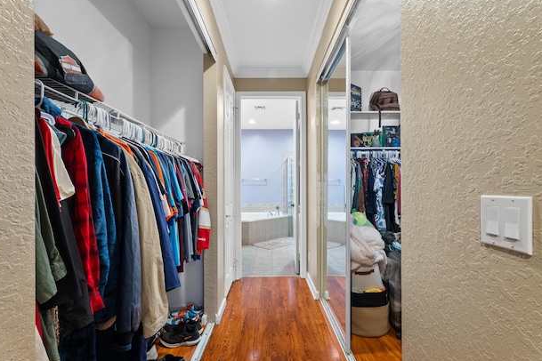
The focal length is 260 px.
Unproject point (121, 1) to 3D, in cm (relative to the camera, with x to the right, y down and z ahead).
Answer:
(-113, -135, 201)

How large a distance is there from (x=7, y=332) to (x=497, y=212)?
997 mm

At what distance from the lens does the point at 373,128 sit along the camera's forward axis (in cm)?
282

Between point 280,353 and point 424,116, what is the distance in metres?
1.84

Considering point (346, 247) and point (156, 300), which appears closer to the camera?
point (156, 300)

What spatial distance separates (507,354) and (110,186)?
4.19ft

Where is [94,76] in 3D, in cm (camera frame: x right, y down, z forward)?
(-114, -67, 172)

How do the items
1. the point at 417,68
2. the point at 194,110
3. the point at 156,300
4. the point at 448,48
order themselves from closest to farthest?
1. the point at 448,48
2. the point at 417,68
3. the point at 156,300
4. the point at 194,110

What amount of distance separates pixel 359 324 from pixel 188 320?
1355 millimetres

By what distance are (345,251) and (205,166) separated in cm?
133

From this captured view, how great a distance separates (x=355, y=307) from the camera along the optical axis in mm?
2050

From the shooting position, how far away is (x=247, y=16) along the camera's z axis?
2346 mm

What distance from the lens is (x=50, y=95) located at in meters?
1.10

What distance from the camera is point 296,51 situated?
2914mm

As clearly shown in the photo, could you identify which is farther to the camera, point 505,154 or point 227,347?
point 227,347

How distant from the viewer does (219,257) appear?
2351mm

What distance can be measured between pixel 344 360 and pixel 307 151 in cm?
218

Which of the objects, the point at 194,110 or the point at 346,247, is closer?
the point at 346,247

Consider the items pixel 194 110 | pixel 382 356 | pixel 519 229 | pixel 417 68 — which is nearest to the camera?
pixel 519 229

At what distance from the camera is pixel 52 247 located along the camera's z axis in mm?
671

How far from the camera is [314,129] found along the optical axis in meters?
2.83

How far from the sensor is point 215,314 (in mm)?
2254

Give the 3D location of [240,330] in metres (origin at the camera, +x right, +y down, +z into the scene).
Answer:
(-0.25, 1.25, 2.18)
